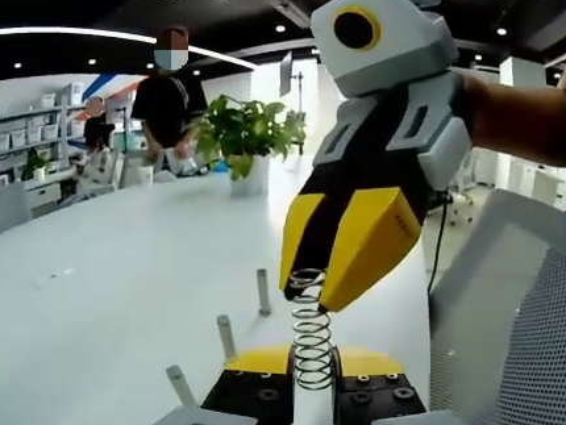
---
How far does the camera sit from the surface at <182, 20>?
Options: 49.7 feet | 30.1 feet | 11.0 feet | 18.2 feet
11.0 feet
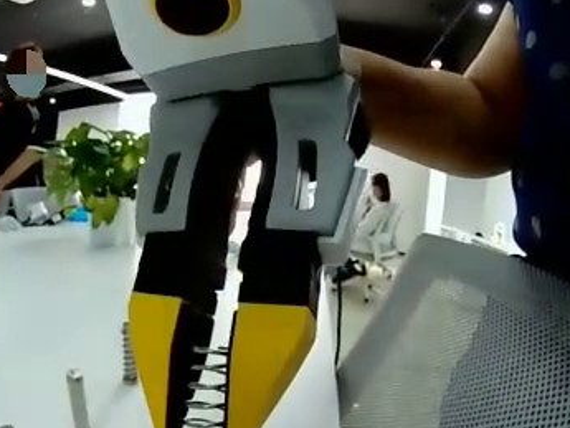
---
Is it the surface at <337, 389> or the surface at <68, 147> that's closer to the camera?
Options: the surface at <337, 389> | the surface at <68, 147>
the surface at <337, 389>
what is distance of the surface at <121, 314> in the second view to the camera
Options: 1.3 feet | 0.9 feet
1.3 feet
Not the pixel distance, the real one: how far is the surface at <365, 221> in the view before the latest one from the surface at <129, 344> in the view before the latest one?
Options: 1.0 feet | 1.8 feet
1.0 feet
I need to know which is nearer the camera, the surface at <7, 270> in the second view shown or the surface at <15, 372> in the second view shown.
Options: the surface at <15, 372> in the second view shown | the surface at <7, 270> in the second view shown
the surface at <15, 372> in the second view shown
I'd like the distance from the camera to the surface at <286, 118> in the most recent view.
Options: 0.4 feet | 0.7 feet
0.4 feet
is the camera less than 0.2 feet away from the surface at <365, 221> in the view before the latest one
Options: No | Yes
No
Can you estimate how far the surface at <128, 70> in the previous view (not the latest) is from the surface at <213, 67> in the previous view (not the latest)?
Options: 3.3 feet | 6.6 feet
6.6 feet
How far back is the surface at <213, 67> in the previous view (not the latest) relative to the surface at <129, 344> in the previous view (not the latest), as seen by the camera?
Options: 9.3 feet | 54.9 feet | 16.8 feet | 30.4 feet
16.8 feet
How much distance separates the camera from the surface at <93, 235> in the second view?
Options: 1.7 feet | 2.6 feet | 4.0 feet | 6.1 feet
2.6 feet
